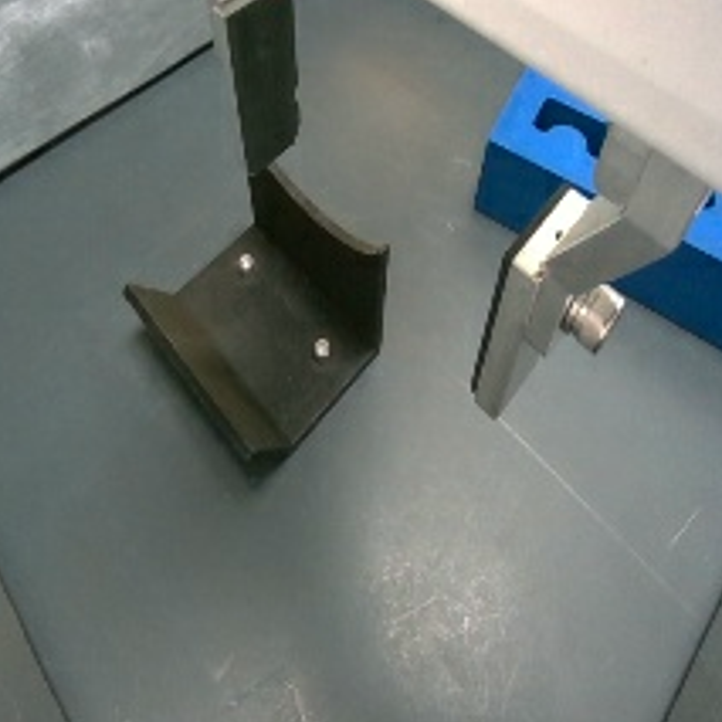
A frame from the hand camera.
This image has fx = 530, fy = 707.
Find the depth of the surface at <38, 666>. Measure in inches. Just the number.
9.9
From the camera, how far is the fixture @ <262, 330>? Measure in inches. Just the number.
13.4
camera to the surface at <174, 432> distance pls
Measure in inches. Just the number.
12.4
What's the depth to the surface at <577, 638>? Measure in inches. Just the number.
10.8
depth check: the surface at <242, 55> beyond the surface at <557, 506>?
no
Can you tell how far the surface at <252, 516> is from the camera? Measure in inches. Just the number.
11.6
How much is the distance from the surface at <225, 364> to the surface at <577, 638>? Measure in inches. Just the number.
8.9
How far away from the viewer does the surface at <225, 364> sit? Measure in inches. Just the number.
12.7
